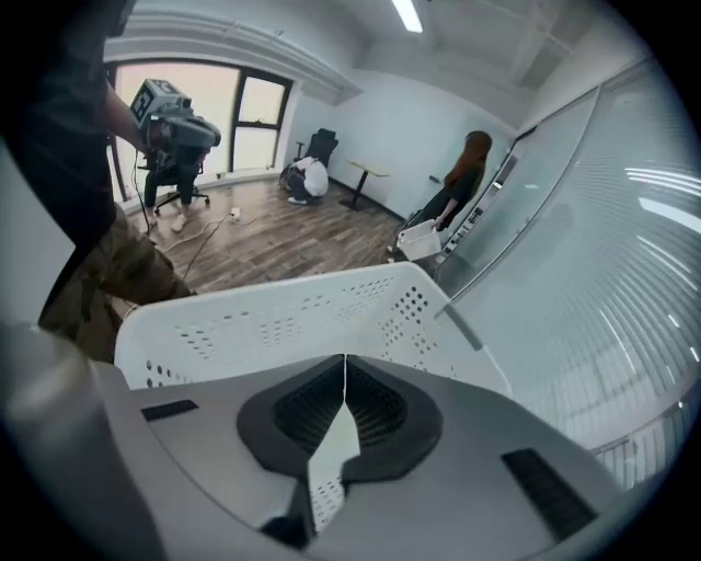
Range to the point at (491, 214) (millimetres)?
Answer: 1366
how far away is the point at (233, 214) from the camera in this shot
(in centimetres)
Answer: 161.4
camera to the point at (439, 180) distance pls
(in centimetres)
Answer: 237.2
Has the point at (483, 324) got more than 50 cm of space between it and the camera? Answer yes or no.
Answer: yes
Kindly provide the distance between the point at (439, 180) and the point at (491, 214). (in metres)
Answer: 1.404
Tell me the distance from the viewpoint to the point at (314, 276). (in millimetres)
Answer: 166
